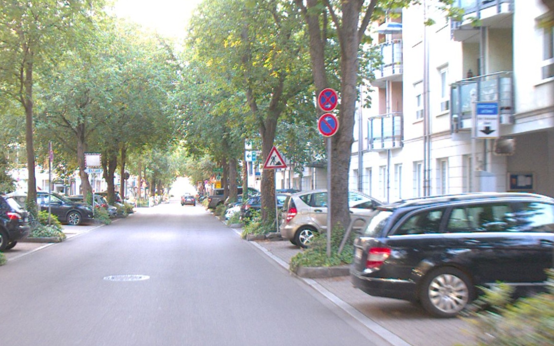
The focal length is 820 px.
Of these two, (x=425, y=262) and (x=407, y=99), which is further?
(x=407, y=99)

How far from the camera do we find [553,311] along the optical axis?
5619mm

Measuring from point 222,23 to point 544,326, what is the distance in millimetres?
18777

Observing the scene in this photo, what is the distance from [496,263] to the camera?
10294 millimetres

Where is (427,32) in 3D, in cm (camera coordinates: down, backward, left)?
(-486, -3039, -545)

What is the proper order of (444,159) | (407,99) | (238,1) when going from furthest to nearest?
1. (407,99)
2. (444,159)
3. (238,1)

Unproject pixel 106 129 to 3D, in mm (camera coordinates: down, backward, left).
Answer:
(-2695, -52242, 11061)

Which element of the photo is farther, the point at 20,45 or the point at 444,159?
the point at 444,159

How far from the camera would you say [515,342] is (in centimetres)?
663

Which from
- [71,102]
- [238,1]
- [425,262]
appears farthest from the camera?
[71,102]

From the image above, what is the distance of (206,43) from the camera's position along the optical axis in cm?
2456

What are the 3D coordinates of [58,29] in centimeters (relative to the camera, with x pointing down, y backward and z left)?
(-450, -2636, 716)

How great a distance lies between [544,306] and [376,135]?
2963 cm

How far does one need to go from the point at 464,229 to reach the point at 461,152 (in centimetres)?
1683

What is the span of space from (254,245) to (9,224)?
22.8 ft

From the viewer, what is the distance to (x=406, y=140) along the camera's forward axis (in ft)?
110

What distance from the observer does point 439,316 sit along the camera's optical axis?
32.3 ft

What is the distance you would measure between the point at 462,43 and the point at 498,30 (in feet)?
8.96

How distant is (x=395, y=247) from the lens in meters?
10.4

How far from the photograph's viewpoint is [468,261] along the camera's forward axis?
1051 cm

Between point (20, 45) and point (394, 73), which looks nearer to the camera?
point (20, 45)

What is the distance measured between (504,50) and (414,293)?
1533 cm

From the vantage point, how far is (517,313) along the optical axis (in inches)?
241
